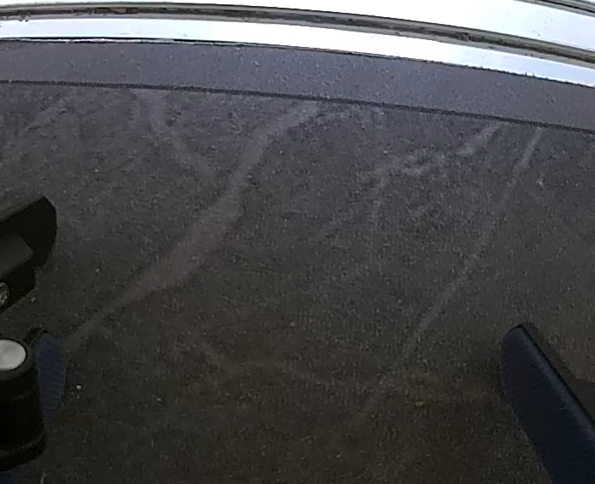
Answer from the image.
### Determine whether the spot at pixel [147, 298] is located at a distance greater than 10 inches from the camera.
1: Yes
2: No
2

### So how far away from us is the spot at pixel [218, 472] in this picture?
1: 2 inches
2: 8 inches
3: 4 inches
3

### From this vantage point, how far off is the spot at pixel [83, 398]?
1: 4 inches
2: 19 inches
3: 9 inches
1

### Depth estimate for the spot at pixel [340, 300], please.
1: 5 inches
2: 9 inches
1

### Depth of the spot at pixel [437, 459] from the viewer?
1: 2 inches
2: 4 inches
3: 1 inch
4: 9 inches
2

### Checking: how far is the spot at pixel [353, 249] from my camera right now?
1: 9 inches
2: 2 inches
3: 3 inches
4: 5 inches
4

### So how far away from us is the spot at pixel [95, 85] in this picture?
1: 6 inches
2: 10 inches
3: 4 inches
1

